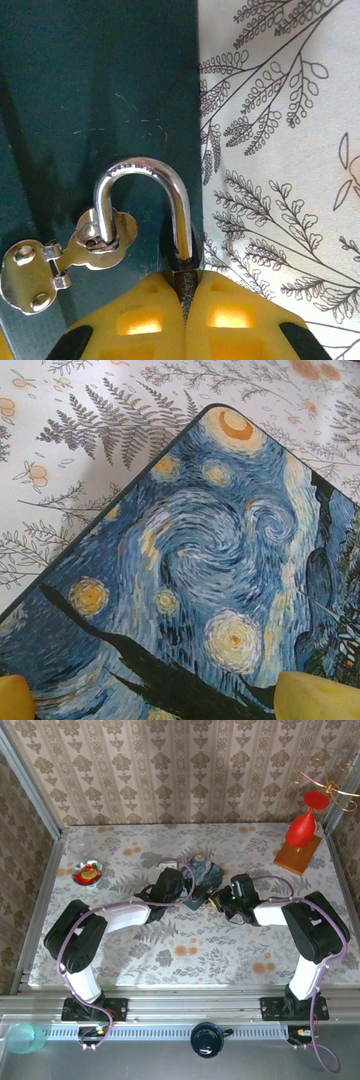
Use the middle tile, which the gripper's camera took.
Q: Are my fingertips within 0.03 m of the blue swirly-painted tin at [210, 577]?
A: Nope
